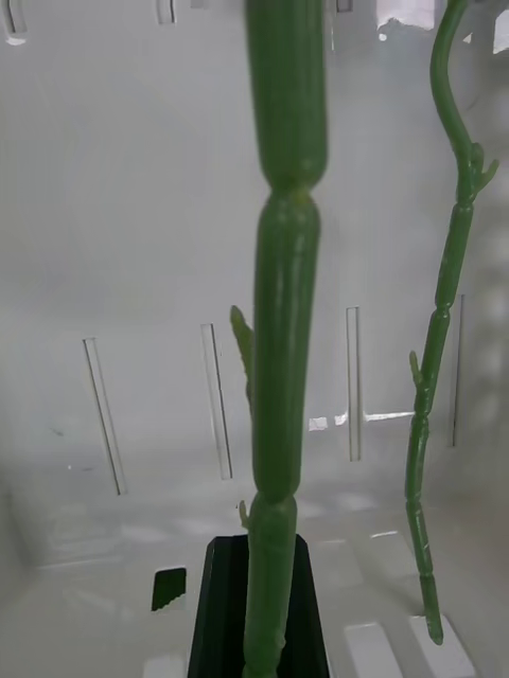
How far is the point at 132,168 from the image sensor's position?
0.479ft

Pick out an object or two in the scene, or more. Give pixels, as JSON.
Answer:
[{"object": "rose stem", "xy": [282, 318]}]

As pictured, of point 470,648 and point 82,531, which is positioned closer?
point 470,648

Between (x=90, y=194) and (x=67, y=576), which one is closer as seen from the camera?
(x=90, y=194)

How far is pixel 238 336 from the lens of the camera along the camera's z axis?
16.7cm

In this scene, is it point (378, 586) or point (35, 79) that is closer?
point (35, 79)

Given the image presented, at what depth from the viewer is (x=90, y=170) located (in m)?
0.145

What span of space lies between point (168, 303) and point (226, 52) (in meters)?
0.089

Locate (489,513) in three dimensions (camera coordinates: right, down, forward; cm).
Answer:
(11.4, 8.2, 19.6)

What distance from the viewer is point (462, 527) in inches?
7.61

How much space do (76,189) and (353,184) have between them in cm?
10.1

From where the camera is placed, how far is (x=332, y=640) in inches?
6.14

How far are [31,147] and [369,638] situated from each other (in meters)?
0.216

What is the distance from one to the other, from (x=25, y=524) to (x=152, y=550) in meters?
0.058

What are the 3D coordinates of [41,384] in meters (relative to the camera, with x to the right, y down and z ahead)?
(-0.084, 0.018, 0.167)

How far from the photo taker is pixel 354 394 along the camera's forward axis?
181mm

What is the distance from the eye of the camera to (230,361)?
0.170m

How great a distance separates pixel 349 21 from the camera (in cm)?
14.0
